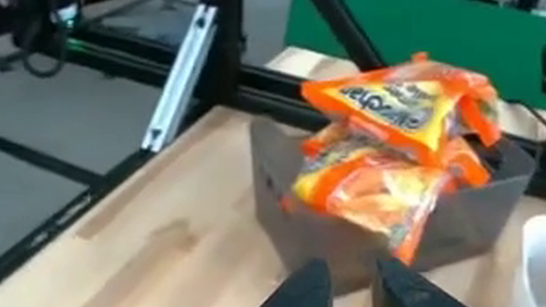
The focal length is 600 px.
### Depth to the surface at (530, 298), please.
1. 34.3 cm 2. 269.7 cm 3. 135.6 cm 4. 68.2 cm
1. 34.3 cm

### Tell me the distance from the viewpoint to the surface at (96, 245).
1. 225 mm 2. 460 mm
2. 460 mm

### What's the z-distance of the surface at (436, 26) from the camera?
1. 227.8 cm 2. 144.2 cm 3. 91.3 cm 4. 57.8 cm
2. 144.2 cm

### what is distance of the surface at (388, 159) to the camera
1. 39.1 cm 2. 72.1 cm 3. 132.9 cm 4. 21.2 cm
1. 39.1 cm

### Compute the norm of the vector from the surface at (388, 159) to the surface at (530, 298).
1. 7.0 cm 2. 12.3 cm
2. 12.3 cm

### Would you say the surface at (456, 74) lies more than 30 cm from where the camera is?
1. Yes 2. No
1. Yes

